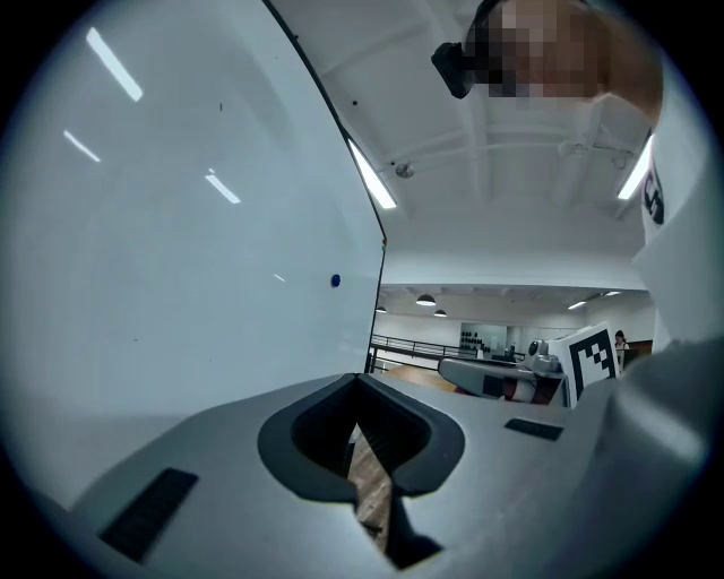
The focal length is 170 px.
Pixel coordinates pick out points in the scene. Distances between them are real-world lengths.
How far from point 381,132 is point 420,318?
233.87 inches

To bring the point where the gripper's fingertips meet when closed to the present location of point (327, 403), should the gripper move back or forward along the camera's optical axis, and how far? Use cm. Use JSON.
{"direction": "back", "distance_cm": 3.5}

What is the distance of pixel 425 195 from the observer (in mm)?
2633

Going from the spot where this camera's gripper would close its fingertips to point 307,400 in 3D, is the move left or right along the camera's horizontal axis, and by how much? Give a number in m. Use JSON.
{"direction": "left", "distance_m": 0.033}

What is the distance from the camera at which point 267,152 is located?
0.562ft

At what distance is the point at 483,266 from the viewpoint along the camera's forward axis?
241.0 cm

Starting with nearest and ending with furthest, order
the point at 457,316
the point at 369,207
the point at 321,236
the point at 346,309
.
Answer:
the point at 321,236
the point at 346,309
the point at 369,207
the point at 457,316

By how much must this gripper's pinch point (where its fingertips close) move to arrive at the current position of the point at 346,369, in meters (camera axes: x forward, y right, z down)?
(0.383, -0.054, 0.192)

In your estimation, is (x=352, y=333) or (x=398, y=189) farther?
(x=398, y=189)

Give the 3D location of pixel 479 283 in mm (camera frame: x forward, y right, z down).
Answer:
(2375, 1841, -94)

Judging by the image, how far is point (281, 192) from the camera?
0.689 feet

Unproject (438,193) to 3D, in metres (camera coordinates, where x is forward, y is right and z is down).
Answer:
(2.537, 1.299, -1.621)

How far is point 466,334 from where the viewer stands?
19.188ft

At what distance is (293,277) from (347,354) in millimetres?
326

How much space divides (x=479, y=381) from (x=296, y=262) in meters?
0.286

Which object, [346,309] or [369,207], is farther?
[369,207]

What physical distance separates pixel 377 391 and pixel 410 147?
2.721 meters

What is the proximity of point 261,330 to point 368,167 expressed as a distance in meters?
1.821

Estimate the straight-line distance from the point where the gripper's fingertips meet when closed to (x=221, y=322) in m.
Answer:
0.166

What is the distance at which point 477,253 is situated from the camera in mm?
2504

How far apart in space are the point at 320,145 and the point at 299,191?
4.97 inches

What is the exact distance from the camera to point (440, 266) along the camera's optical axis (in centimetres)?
277.8

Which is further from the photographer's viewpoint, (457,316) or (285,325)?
(457,316)

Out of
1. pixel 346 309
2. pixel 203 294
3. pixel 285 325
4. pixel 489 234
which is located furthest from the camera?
pixel 489 234

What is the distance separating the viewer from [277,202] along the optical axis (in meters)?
0.208

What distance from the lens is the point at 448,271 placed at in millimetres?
2684

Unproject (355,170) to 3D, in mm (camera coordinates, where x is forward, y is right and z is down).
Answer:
(421, -17, -334)
